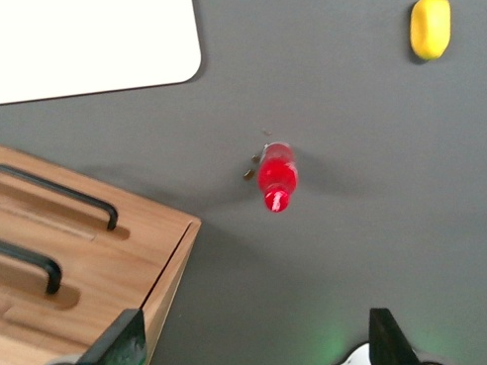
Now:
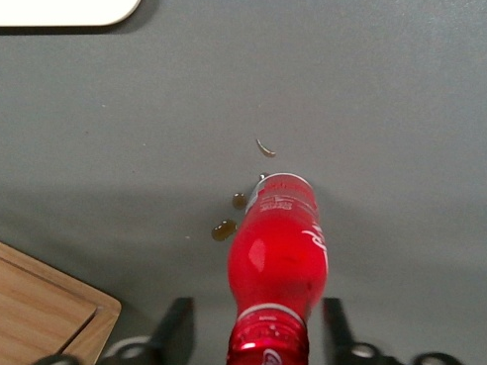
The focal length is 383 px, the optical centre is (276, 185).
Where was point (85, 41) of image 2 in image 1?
[172, 88]
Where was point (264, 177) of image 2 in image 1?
[267, 145]
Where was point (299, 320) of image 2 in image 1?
[284, 189]
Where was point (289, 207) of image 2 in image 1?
[279, 156]
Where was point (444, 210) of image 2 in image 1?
[359, 153]
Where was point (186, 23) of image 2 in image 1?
[221, 74]
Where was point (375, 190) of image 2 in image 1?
[323, 146]
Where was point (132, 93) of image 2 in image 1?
[197, 111]
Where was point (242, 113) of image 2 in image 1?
[252, 115]
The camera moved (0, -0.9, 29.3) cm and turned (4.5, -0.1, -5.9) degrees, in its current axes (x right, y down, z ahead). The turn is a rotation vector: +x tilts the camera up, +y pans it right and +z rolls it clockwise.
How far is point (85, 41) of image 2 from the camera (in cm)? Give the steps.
Same point in image 1: (172, 88)
Lens distortion: small
Without the rotation = (172, 88) rotated by (-4.5, 0.1, 5.9) degrees = (183, 110)
Shift in x = 183 − 85 = 98 px
Pixels from centre = 183 − 276 = -93 px
Depth = (focal length × move right − pixels from centre × move ahead) ÷ shift = (383 × 0 − (-93) × 29.3) ÷ 98 = (0 − (-2724.9)) ÷ 98 = 2724.9 ÷ 98 = 27.8 cm
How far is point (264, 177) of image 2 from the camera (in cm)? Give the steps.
Same point in image 1: (267, 145)
Lens distortion: small
Without the rotation = (267, 145) rotated by (-4.5, 0.1, 5.9) degrees = (270, 174)
Shift in x = 270 − 264 = 6 px, too small to triangulate
Depth by eye ≈ 29.3 cm
